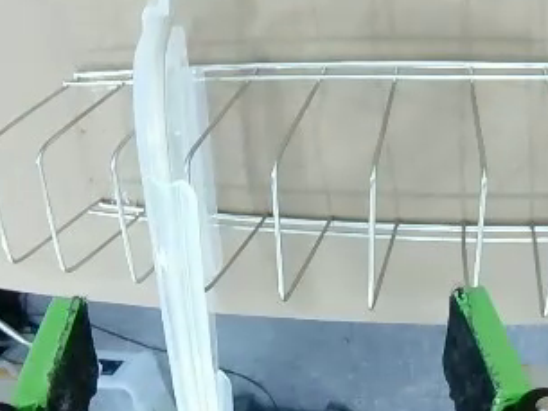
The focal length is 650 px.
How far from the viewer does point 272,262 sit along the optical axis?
387 millimetres

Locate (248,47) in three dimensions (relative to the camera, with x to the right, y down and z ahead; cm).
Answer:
(-1.3, -8.2, 33.0)

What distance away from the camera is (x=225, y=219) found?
1.246 ft

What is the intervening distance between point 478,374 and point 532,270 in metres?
0.254

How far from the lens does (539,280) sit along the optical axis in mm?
345

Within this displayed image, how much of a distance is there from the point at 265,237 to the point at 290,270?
0.026 metres

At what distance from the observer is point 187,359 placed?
0.715 feet

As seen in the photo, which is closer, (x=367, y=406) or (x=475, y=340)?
(x=475, y=340)

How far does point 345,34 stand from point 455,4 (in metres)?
0.057

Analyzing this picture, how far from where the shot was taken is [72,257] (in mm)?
435

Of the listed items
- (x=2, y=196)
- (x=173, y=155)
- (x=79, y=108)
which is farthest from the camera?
(x=2, y=196)

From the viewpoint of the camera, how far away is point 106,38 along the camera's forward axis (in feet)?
1.143

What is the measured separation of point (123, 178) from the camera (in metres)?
0.393

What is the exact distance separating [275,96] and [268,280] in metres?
0.117

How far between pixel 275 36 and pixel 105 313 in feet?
4.950

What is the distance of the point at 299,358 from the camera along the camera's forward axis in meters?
1.592

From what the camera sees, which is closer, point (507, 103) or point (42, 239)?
point (507, 103)

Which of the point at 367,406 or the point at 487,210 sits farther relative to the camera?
the point at 367,406

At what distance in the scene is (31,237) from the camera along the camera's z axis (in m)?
0.440

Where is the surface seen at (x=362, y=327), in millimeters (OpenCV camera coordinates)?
(206, 288, 1500)

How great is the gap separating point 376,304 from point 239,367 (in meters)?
1.338

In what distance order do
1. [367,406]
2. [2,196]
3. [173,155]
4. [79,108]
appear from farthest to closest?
[367,406] → [2,196] → [79,108] → [173,155]

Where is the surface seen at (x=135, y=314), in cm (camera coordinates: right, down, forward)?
(-36.2, 29.5, 168.4)
